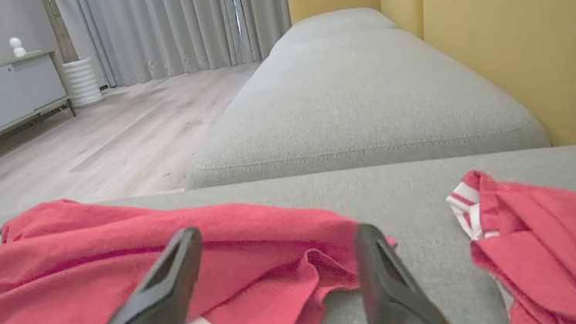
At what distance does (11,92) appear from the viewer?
7.578ft

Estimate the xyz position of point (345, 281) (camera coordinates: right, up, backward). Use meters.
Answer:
(0.034, -0.070, -0.218)

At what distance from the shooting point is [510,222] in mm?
223

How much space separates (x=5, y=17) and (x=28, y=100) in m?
0.830

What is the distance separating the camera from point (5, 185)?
172.6cm

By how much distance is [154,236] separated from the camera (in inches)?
8.34

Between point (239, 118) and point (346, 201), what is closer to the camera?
point (346, 201)

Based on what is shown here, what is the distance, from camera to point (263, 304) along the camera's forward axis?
20.9 cm

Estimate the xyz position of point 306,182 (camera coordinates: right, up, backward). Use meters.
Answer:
(0.019, -0.021, -0.397)

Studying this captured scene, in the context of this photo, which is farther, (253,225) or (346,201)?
(346,201)

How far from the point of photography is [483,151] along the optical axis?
534mm

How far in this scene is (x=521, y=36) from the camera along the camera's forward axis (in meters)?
0.665

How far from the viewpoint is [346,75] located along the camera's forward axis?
2.658 feet

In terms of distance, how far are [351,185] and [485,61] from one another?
24.44 inches

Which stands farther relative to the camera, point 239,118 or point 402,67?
point 402,67

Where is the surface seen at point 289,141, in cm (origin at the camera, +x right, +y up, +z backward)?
(0.2, 3.0, -59.3)

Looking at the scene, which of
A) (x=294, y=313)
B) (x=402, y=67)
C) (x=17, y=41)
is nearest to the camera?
(x=294, y=313)

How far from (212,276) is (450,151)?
426 mm

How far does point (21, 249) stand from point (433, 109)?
546mm

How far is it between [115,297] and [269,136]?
43.6 cm

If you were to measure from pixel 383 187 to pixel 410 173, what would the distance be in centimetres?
4.3

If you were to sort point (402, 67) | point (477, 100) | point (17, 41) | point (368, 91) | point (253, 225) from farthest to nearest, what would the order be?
point (17, 41)
point (402, 67)
point (368, 91)
point (477, 100)
point (253, 225)

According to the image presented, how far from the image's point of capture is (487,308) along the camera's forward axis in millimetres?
200
